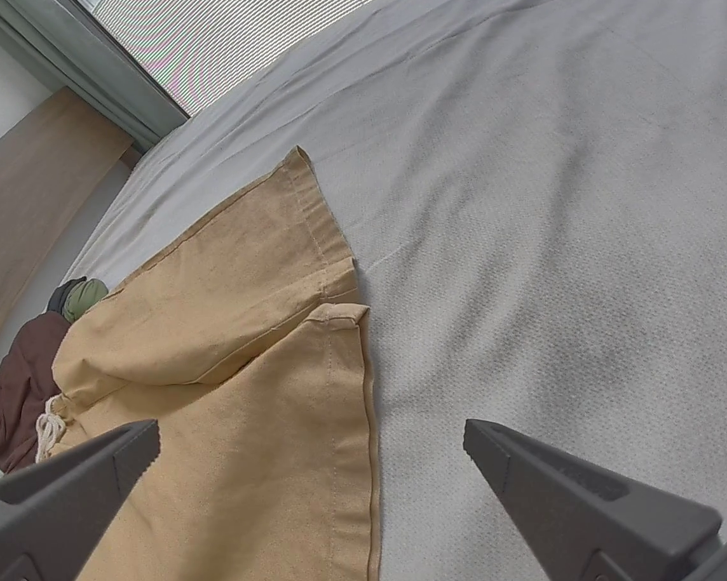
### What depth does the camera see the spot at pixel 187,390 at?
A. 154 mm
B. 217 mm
B. 217 mm

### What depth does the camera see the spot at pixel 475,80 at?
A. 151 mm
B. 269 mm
B. 269 mm

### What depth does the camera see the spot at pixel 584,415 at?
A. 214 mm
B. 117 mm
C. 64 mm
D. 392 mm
B. 117 mm

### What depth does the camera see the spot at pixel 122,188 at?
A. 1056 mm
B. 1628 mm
A. 1056 mm

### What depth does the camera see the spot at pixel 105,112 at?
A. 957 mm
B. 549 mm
A. 957 mm

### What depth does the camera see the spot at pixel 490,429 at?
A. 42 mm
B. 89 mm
B. 89 mm

